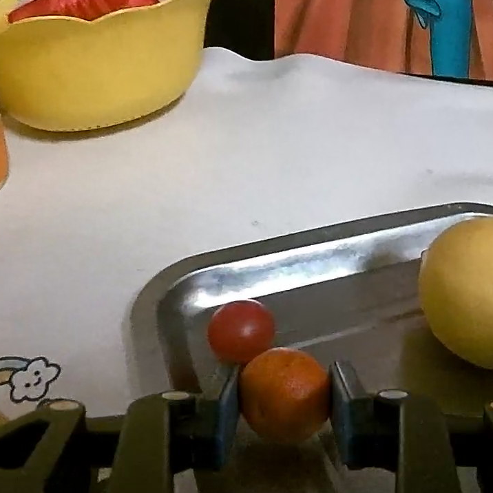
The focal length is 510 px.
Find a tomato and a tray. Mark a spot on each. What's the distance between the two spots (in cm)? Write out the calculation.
Tomato: pixel (242, 330), depth ≈ 18.5 cm
Tray: pixel (348, 248), depth ≈ 23.7 cm
Difference in the image plane ≈ 5.5 cm
Depth difference = 23.7 - 18.5 = 5.2 cm
Distance = sqrt(difference in the image plane^2 + depth difference^2) = sqrt(5.5^2 + 5.2^2) = 7.6 cm
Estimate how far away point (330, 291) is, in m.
0.226
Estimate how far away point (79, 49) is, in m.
0.283
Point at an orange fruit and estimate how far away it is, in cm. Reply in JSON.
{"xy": [285, 403], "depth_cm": 13.5}
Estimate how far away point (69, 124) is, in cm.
33.4
